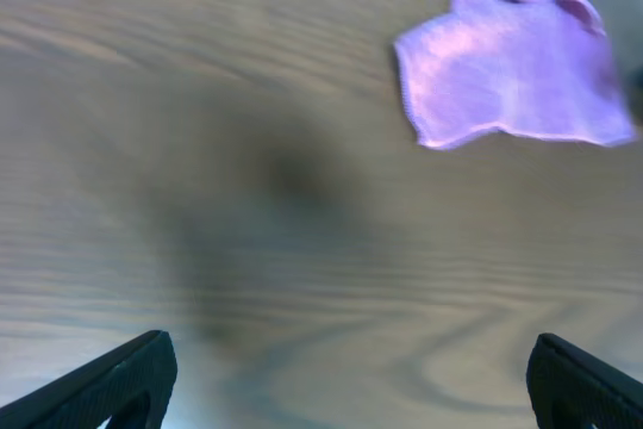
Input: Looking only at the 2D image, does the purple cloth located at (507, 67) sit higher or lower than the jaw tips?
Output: higher
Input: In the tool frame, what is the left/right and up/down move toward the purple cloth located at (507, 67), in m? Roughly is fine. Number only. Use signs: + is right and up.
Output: 0.16, 0.04
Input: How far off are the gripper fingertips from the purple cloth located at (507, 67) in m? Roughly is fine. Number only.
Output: 0.37
